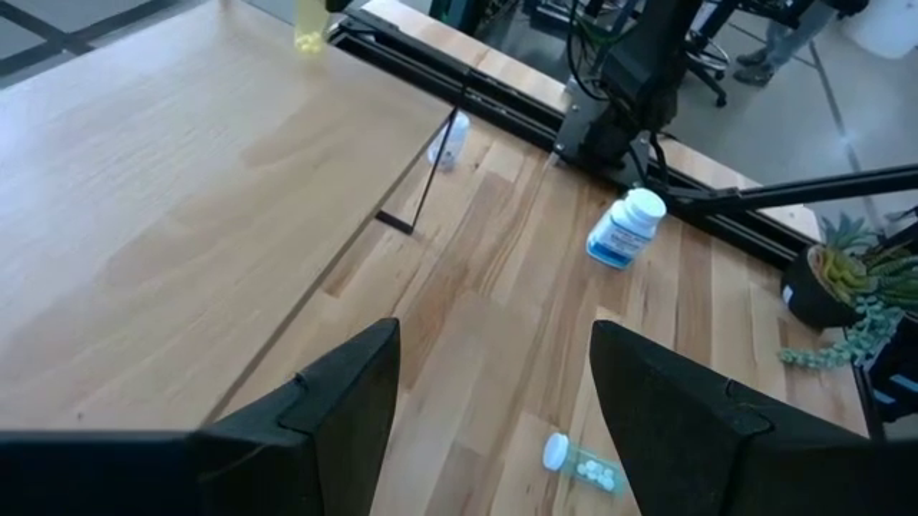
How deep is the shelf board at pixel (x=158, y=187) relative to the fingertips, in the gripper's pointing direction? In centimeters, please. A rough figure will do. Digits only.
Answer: 14
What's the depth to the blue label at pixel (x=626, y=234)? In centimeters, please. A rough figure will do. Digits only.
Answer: 48
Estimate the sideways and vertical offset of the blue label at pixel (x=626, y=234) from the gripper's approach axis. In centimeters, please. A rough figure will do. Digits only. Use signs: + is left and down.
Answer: -16, 8
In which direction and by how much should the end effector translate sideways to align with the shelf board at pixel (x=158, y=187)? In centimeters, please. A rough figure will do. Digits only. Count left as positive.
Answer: 17
